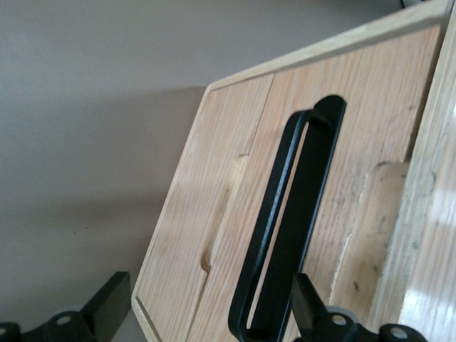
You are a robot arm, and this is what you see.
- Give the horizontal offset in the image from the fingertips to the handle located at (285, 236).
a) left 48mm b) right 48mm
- b) right 48mm
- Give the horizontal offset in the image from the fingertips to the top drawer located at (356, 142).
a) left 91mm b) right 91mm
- b) right 91mm
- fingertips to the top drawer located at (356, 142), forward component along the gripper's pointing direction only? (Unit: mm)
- 19mm
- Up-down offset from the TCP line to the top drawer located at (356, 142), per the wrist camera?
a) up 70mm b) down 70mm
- a) up 70mm
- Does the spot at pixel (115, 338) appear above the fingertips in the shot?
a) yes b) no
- b) no
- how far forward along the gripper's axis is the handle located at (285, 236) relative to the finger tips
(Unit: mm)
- 15mm
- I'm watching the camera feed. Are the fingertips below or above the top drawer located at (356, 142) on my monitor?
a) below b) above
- a) below
